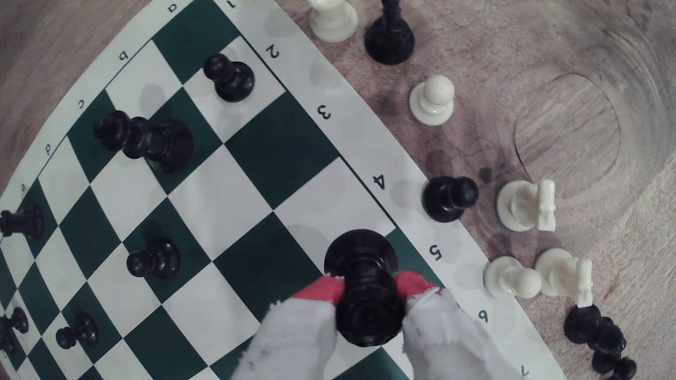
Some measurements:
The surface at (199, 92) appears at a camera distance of 186 millimeters.
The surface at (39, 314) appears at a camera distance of 191 millimeters.
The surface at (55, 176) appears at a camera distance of 191 millimeters.
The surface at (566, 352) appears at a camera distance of 177 millimeters.
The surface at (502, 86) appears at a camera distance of 181 millimeters.
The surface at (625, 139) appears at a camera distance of 177 millimeters.
